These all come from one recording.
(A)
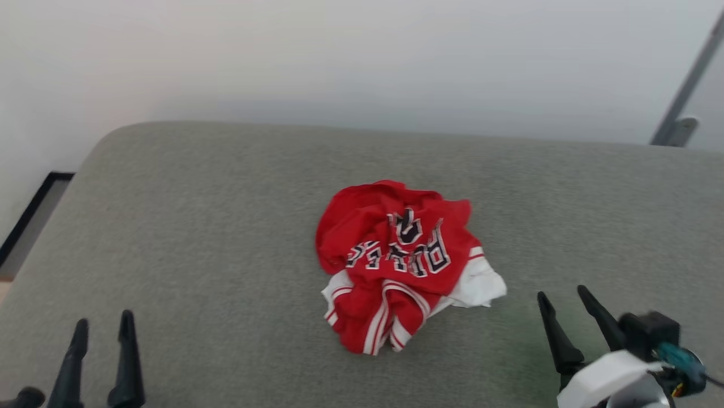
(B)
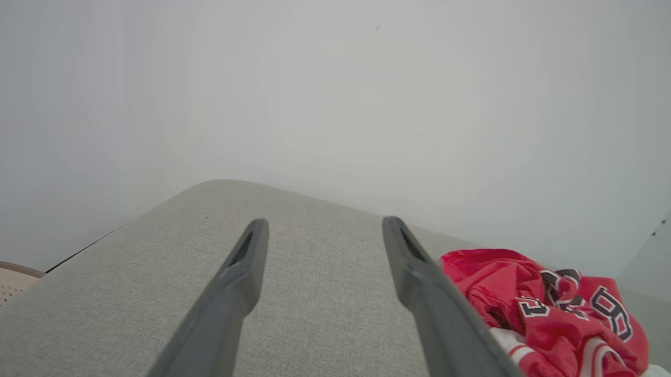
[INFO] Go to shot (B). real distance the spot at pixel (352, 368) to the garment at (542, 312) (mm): 179
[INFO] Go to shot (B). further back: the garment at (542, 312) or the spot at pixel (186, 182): spot at pixel (186, 182)
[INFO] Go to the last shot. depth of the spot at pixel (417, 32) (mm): 562
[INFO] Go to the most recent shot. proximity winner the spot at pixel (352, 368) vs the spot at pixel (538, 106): spot at pixel (352, 368)
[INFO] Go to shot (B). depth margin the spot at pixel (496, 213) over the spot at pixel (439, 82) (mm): 93
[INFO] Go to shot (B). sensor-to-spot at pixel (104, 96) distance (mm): 647
